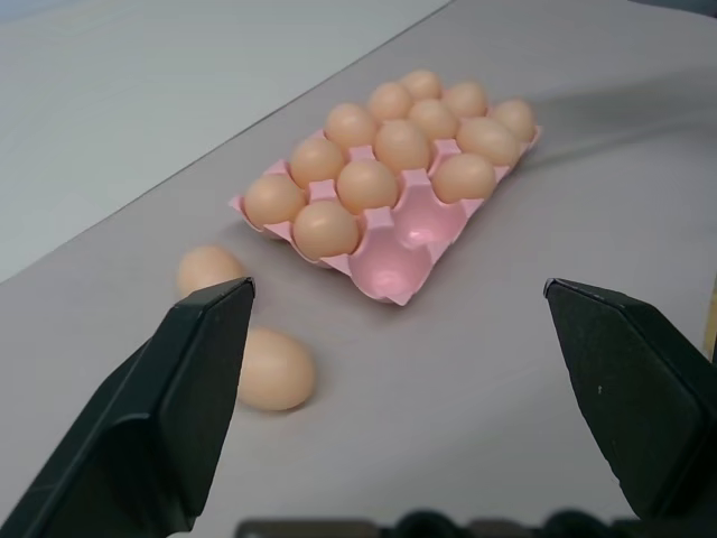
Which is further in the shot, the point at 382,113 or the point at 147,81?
the point at 147,81

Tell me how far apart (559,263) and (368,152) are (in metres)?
0.15

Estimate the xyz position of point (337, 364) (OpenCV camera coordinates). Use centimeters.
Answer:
(-1.2, 5.0, 23.9)

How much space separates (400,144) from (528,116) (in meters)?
0.12

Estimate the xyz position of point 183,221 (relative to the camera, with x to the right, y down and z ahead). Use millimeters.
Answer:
(-124, -36, 309)

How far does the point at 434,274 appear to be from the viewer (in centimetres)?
28.7

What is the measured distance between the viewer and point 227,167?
0.35m

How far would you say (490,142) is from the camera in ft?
1.01

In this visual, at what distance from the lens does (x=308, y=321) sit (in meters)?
0.26

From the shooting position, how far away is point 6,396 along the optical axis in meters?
0.23

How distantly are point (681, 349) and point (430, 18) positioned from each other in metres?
0.58

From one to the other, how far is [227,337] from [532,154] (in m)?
0.35

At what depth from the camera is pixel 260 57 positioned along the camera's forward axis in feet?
1.50

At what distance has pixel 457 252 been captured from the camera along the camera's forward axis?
301 mm

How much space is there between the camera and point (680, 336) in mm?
70

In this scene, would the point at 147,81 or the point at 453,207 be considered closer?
the point at 453,207

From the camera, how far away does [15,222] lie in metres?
0.30

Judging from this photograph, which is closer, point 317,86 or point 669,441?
point 669,441

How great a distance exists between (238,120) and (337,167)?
143 millimetres

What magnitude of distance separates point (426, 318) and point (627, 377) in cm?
18.8

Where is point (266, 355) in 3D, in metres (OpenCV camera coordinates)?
(-0.043, 0.039, 0.204)

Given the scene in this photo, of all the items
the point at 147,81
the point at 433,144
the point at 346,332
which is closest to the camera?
the point at 346,332

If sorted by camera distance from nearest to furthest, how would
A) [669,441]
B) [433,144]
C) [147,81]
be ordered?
[669,441] < [433,144] < [147,81]
